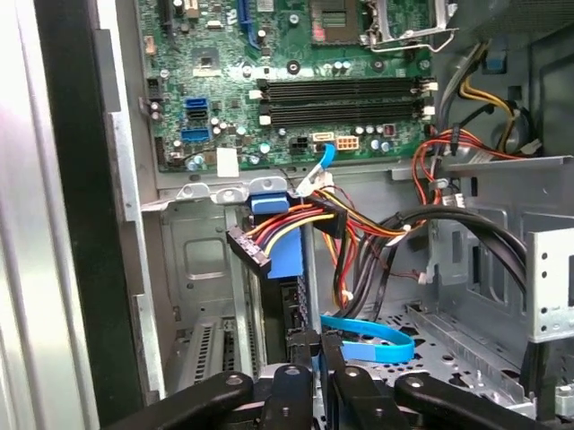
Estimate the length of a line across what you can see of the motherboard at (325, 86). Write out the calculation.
Real size ≈ 23.9 cm
Endpoints: (147, 86), (429, 86)
Size in pixels = 429 − 147 = 282 px
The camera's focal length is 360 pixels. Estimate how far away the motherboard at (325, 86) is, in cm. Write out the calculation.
Depth = focal length × real size / size in pixels = 360 × 23.9 / 282 = 30.5 cm
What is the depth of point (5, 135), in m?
0.131
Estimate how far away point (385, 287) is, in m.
0.343
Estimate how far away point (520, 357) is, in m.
0.250
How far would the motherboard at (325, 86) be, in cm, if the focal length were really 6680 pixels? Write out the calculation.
Depth = focal length × real size / size in pixels = 6680 × 23.9 / 282 = 566.1 cm
